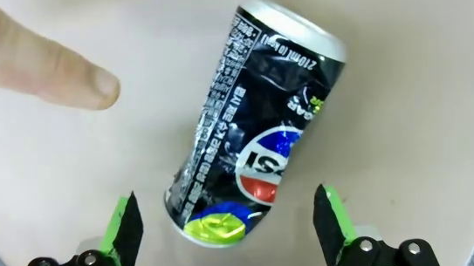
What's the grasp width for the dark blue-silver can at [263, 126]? 4.2 cm.
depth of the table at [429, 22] 13.8 cm.
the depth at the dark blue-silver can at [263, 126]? 12.7 cm.
